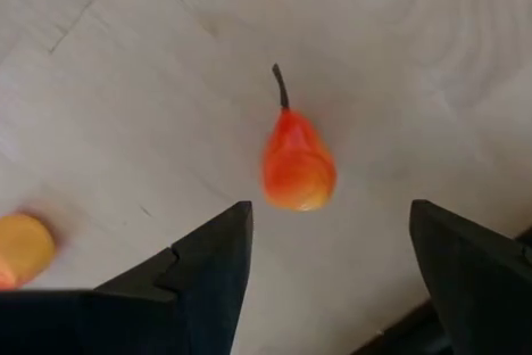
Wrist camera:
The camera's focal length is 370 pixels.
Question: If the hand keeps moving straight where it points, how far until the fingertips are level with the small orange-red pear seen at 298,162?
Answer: 2.5 cm more.

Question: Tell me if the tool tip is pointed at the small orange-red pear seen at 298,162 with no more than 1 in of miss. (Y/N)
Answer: Y

